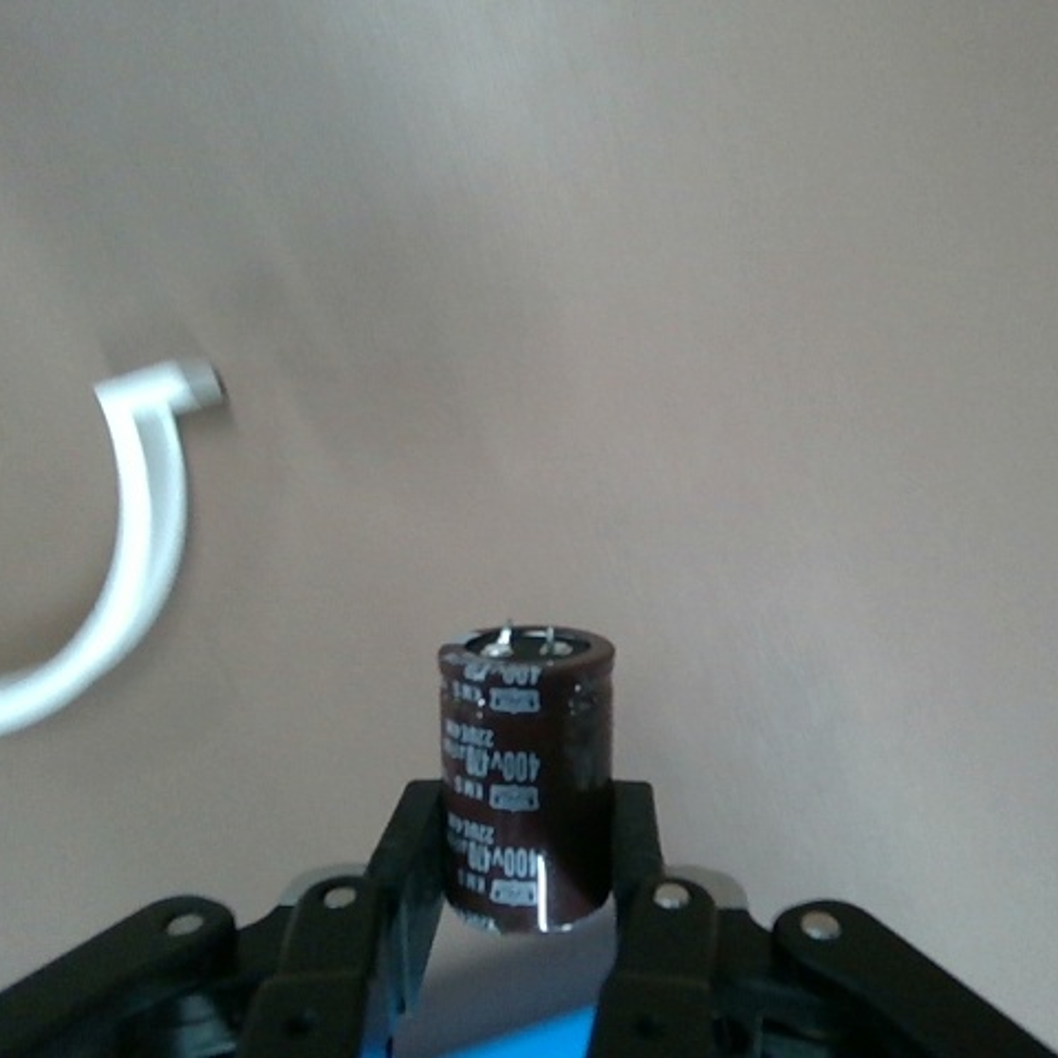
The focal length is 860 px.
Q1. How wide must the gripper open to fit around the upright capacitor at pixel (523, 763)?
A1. Just about 2.8 centimetres.

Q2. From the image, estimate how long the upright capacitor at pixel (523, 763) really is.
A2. Around 5.1 centimetres, longest side.

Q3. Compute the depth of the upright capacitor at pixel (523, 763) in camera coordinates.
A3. It's 13.5 centimetres away.

